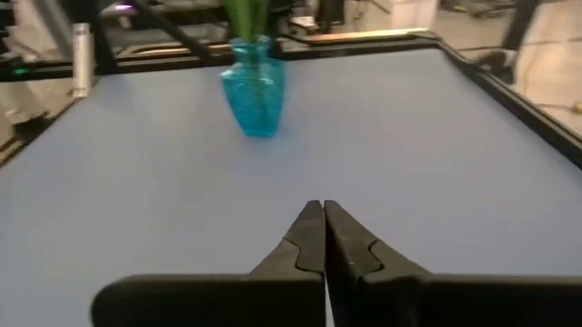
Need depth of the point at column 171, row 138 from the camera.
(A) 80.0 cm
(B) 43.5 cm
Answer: (B) 43.5 cm
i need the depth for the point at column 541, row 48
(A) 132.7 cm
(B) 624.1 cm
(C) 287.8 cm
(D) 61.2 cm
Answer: (C) 287.8 cm
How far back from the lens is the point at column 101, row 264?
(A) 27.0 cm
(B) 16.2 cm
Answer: (A) 27.0 cm
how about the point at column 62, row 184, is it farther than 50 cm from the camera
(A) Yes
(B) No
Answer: (B) No
